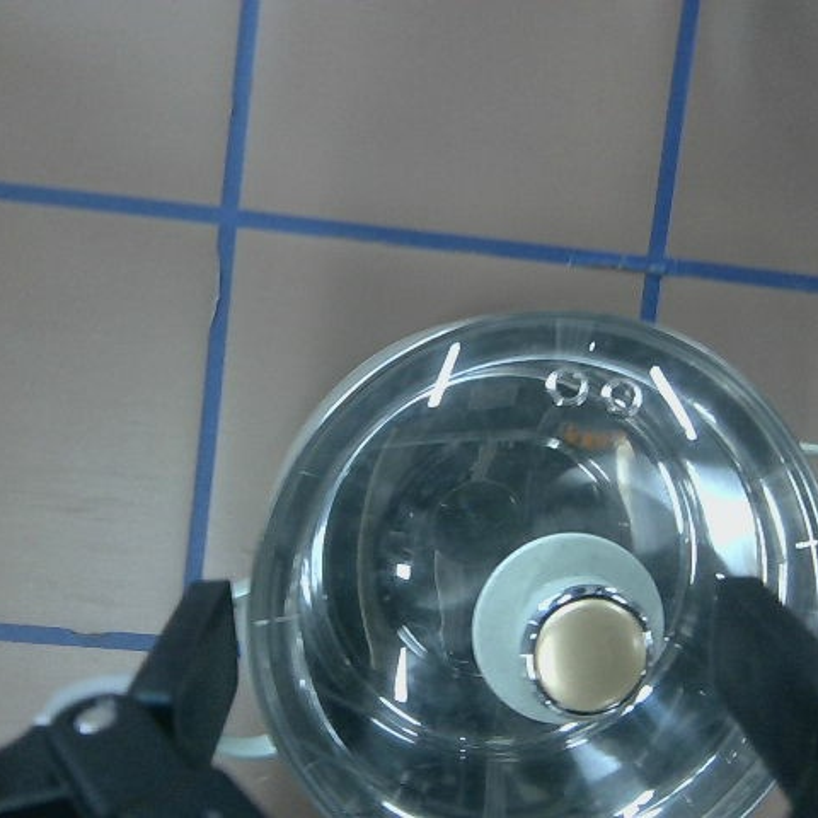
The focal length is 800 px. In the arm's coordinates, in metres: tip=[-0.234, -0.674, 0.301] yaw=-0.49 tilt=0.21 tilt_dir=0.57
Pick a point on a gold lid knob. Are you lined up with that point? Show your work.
Gold lid knob: at (592, 650)
Where the gripper would land: (395, 462)
Offset right in the picture ≈ 0.054 m
Offset up in the picture ≈ -0.044 m
Picture right, in the arm's axes = (cos(yaw), sin(yaw)) = (cos(-0.49), sin(-0.49)) = (0.882, -0.471)
Picture up, in the arm's axes = (-sin(yaw), cos(yaw)) = (0.471, 0.882)
Move = offset right × picture right + offset up × picture up = 0.054 × (0.882, -0.471) + (-0.044) × (0.471, 0.882) = (0.027, -0.064) m
New position = tip + move = (-0.234, -0.674) + (0.027, -0.064) = (-0.207, -0.738) m
Length of the move = √(0.027² + (-0.064)²) = 0.069 m
Lined up (within 0.02 m)? 0.069 ≥ 0.02, so no
